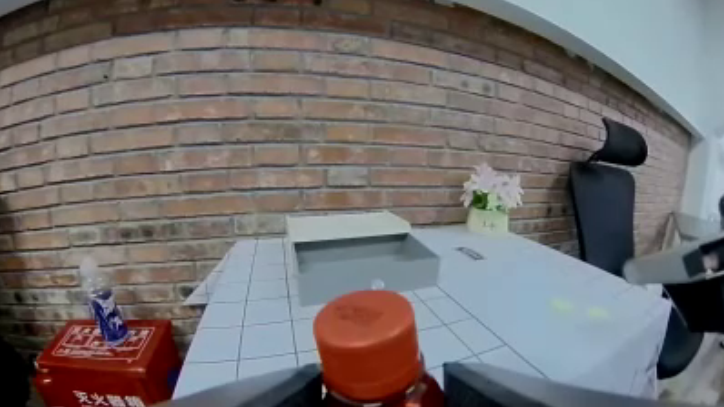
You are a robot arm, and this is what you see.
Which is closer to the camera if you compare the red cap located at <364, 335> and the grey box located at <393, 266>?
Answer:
The red cap
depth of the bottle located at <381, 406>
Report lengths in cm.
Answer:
8.7cm
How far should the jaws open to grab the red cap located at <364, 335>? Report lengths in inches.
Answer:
1.3in
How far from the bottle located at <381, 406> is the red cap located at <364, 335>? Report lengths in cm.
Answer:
2.9cm
